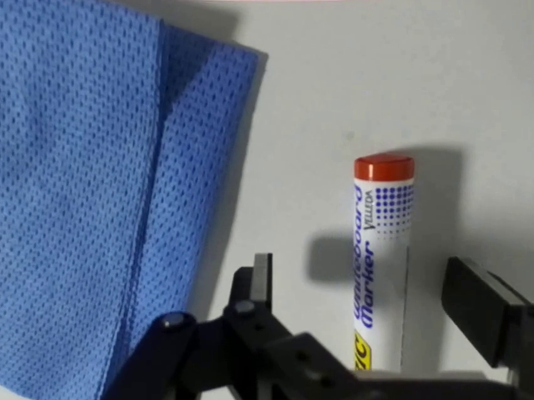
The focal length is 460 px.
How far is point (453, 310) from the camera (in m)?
0.160
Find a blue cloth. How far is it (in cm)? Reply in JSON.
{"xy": [79, 100], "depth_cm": 17.3}
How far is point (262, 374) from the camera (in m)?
0.097
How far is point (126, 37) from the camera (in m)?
0.155
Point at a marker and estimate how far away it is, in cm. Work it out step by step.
Position in the image: (382, 169)
Edge pixels: (353, 261), (407, 262)
Apparent size = √((407 - 353)² + (262 - 261)²) = 54 px
Physical size ≈ 1.9 cm
Distance = focal length · physical size / apparent size = 460 · 1.9 / 54 = 16.2 cm
